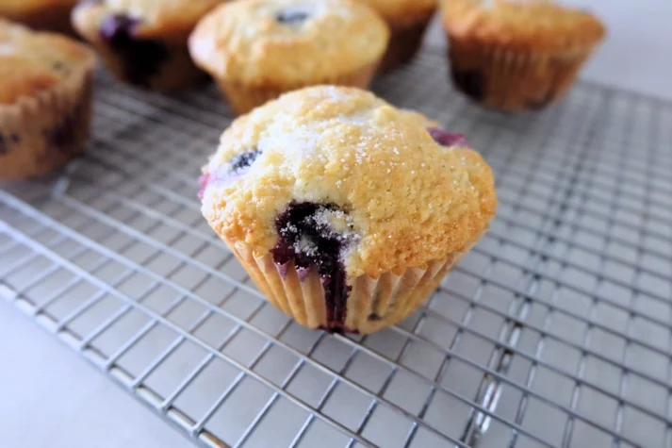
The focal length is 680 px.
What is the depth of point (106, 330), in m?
0.204
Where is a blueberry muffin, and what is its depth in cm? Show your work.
Pixel: (344, 205)
Opposite edges: (203, 182), (485, 227)
Span in pixels = √((485 - 203)² + (227 - 182)²) = 286 px
True span ≈ 7.5 cm
Depth = focal length × true span / span in pixels = 680 × 7.5 / 286 = 17.8 cm
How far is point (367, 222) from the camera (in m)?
0.171
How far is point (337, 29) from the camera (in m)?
0.253
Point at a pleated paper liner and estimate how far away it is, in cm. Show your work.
Pixel: (361, 298)
Opposite edges: (255, 283), (429, 294)
Span in pixels = √((429 - 255)² + (294 - 283)²) = 174 px
True span ≈ 4.8 cm
Depth = focal length × true span / span in pixels = 680 × 4.8 / 174 = 18.8 cm
